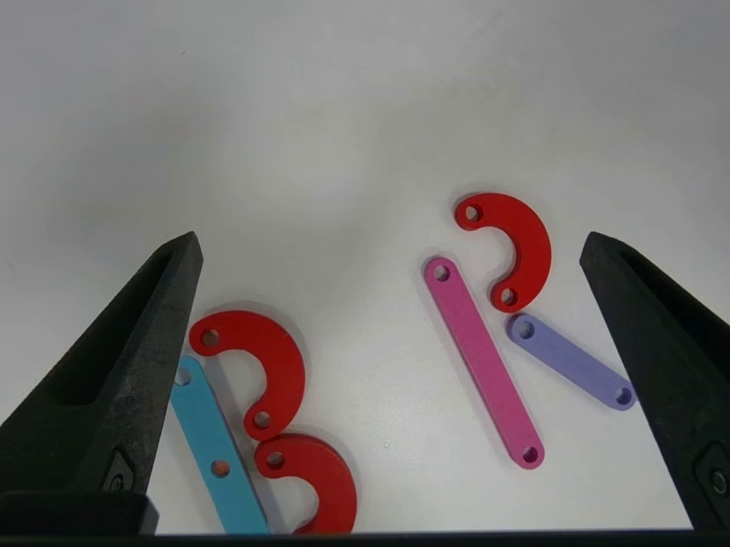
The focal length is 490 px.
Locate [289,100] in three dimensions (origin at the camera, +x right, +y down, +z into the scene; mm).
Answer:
(-41, -94, 265)

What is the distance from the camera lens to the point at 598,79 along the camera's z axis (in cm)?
29.0

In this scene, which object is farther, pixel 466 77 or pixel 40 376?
pixel 466 77

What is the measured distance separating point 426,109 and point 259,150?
9.6 cm

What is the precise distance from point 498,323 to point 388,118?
0.428 feet

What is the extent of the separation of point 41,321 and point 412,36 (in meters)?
0.25

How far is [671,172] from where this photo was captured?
0.30 meters

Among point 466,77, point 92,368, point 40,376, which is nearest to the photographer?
point 92,368

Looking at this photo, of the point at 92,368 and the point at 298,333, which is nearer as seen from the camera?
the point at 92,368

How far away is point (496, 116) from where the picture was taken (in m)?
0.28

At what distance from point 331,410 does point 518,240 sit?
0.460 ft

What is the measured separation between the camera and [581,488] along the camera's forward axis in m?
0.28

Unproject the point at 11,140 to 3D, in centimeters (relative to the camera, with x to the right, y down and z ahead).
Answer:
(-18.2, -6.8, 24.7)

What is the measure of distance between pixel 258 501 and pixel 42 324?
5.69 inches

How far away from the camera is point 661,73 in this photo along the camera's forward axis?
0.30m

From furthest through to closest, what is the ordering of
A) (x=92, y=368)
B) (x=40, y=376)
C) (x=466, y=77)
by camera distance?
1. (x=466, y=77)
2. (x=40, y=376)
3. (x=92, y=368)

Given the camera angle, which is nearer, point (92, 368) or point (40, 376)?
point (92, 368)

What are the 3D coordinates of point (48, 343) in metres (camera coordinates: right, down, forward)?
(-0.162, 0.036, 0.247)

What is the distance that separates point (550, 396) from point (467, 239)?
10.3 centimetres

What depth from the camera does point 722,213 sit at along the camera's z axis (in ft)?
0.99

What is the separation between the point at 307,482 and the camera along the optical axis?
257 millimetres

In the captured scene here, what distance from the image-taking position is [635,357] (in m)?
0.10

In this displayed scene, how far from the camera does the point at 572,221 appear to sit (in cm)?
28.7
